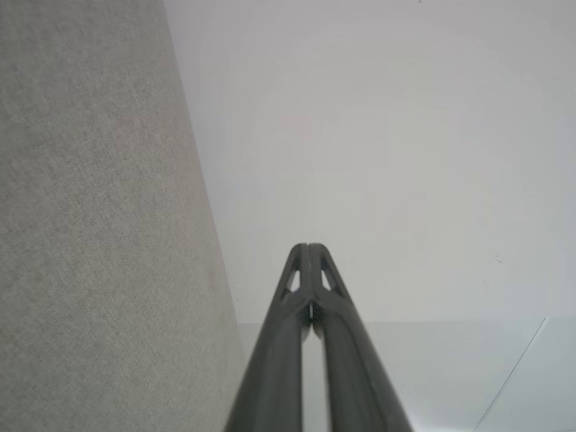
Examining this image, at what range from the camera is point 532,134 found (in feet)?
1.539

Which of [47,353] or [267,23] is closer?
[47,353]

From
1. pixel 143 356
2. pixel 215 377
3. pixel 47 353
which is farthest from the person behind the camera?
pixel 215 377

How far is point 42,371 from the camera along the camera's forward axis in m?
0.167

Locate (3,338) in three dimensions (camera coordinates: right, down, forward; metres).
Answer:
(-0.138, 0.060, 0.149)

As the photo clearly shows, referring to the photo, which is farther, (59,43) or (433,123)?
(433,123)

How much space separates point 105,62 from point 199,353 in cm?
30.4

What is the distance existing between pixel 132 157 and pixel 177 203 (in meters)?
0.080

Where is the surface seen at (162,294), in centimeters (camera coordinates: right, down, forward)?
(-11.4, 7.2, 28.1)

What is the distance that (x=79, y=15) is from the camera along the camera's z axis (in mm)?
195

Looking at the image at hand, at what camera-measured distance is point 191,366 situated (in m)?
0.329

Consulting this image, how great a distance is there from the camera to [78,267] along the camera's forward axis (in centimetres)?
19.3

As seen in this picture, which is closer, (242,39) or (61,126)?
(61,126)

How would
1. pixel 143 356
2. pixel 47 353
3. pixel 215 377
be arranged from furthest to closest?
pixel 215 377
pixel 143 356
pixel 47 353

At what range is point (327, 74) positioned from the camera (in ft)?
1.548

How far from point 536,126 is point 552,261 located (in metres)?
0.327

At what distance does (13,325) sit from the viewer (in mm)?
154

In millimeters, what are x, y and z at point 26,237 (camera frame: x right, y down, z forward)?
(-136, 11, 160)

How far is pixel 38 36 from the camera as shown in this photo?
0.165 meters

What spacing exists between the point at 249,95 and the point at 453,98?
34.2 centimetres

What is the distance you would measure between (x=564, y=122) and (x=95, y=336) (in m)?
0.684

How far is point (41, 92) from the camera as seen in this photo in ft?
0.551

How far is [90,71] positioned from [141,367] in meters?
0.224
